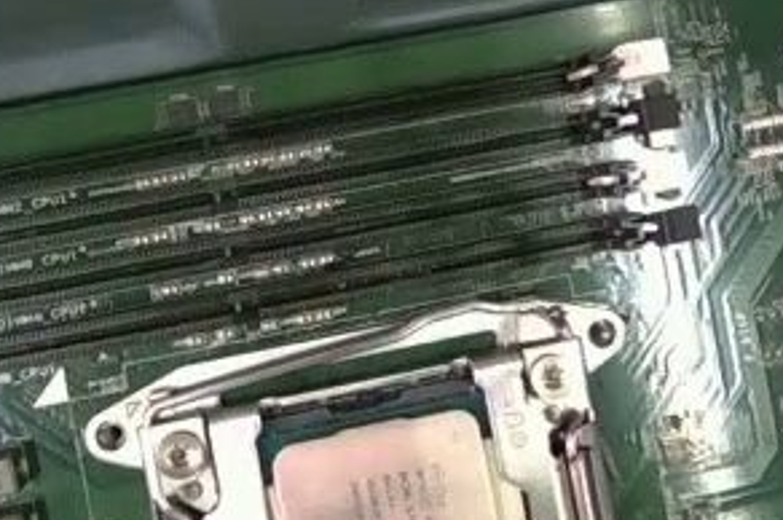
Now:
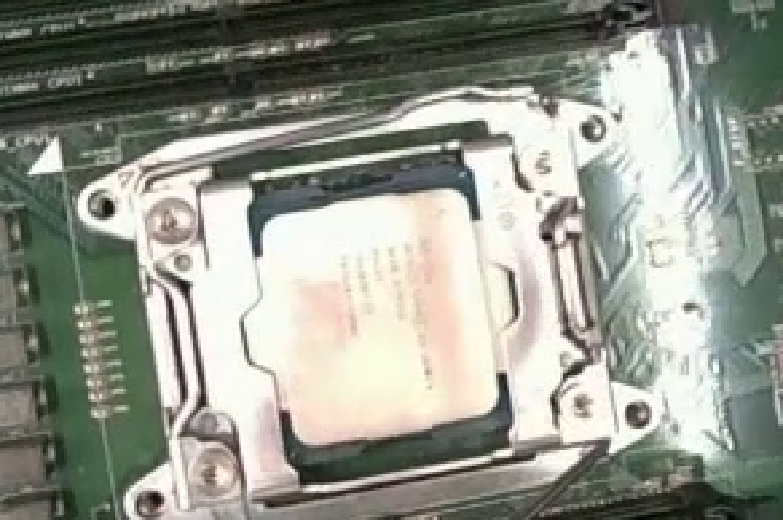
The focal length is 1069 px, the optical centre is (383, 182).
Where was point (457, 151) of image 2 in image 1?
[466, 369]
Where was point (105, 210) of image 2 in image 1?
[114, 440]
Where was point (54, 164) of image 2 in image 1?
[61, 395]
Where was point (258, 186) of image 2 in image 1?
[267, 412]
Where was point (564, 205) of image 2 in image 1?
[574, 417]
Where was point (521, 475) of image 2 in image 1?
out of view
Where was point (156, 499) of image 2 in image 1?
out of view
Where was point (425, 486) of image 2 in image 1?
out of view
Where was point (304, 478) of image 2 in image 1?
out of view
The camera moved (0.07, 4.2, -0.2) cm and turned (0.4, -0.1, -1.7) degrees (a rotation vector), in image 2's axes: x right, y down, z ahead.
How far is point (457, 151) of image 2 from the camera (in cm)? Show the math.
In image 1: (466, 369)
Lens distortion: small
Corrected for the turn = (466, 369) rotated by (-0.4, 0.1, 1.7) degrees = (462, 379)
Parallax in y = 379 - 151 = 228 px
Pixels from centre = 379 - 182 = 197 px
Depth = (focal length * move down - pixels from centre * move ahead) / parallax = (1069 * 4.2 - 197 * (-0.2)) / 228 = (4489.8 - (-39.4)) / 228 = 4529.2 / 228 = 19.9 cm
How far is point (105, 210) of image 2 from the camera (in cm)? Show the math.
In image 1: (114, 440)
Lens distortion: small
Corrected for the turn = (114, 440) rotated by (-0.4, 0.1, 1.7) degrees = (108, 440)
Parallax in y = 440 - 210 = 230 px
Pixels from centre = 440 - 182 = 258 px
Depth = (focal length * move down - pixels from centre * move ahead) / parallax = (1069 * 4.2 - 258 * (-0.2)) / 230 = (4489.8 - (-51.6)) / 230 = 4541.4 / 230 = 19.7 cm
